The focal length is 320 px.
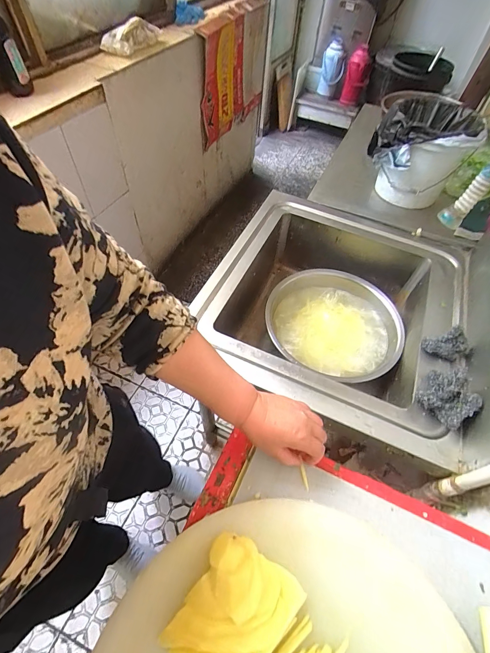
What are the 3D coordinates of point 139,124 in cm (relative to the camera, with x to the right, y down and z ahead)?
(-44.7, -85.7, 136.9)

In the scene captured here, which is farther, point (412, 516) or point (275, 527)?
point (412, 516)

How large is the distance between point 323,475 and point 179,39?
165.4 cm

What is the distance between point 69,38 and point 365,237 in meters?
1.115

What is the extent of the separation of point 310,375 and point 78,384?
1.455 ft

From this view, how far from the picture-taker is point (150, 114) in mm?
1371

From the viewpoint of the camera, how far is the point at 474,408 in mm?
523

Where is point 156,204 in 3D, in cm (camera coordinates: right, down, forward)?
(-42.5, -58.7, 154.3)

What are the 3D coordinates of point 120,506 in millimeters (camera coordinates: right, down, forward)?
(-437, 635, 1112)

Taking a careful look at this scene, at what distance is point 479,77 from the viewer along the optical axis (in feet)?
5.398

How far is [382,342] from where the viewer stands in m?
0.828

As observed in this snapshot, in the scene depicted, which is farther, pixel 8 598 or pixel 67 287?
pixel 8 598

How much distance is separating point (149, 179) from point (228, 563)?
154.2 cm

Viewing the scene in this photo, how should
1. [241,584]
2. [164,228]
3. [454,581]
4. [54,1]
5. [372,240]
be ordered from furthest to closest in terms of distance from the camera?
1. [164,228]
2. [54,1]
3. [372,240]
4. [454,581]
5. [241,584]

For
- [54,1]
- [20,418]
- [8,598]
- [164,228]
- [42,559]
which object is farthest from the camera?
[164,228]

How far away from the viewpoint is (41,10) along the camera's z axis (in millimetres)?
957

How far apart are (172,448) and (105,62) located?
4.515 feet

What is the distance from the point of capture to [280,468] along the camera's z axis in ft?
1.489

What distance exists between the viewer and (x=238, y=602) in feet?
1.047

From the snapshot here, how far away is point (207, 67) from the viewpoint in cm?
140.7

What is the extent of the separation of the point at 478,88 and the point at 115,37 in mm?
1805

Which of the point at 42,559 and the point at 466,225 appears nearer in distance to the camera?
the point at 42,559

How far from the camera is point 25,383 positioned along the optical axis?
194mm
